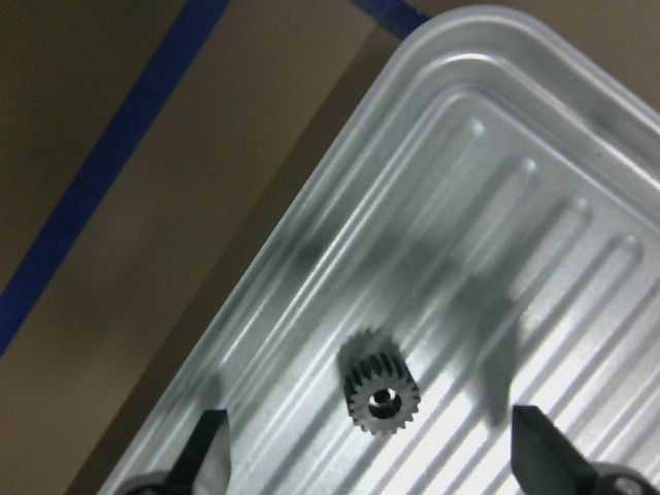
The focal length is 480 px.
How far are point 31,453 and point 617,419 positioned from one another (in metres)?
0.184

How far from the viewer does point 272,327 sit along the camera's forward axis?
5.55 inches

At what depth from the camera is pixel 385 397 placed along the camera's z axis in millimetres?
137

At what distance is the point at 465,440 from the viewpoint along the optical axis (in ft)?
0.484

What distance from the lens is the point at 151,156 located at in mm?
136

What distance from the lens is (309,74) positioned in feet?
0.437

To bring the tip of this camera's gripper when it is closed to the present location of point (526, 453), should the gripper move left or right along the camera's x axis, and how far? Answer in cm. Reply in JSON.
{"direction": "right", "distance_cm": 4.3}

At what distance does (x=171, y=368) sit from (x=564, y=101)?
0.451 ft

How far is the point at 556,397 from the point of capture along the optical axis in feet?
0.478

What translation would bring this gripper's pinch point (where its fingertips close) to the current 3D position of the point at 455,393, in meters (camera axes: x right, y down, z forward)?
(0.026, -0.015, -0.014)

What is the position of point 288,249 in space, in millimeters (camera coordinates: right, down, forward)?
(-14, 1, 137)

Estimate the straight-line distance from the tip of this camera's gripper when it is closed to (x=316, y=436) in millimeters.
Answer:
21

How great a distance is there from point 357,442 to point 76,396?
0.288 ft

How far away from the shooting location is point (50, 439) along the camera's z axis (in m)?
0.149

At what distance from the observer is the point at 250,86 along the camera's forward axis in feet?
0.438

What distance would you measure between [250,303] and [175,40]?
76mm

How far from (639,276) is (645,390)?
3.6 centimetres

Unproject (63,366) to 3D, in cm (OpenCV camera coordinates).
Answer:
(-8.3, 3.7, 14.5)

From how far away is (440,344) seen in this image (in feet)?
0.469

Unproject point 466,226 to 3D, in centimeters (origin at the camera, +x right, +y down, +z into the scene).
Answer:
(3.8, -0.5, 13.8)

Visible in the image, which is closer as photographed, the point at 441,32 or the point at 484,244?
the point at 441,32

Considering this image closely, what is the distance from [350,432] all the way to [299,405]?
0.70 inches

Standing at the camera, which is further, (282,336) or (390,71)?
(282,336)
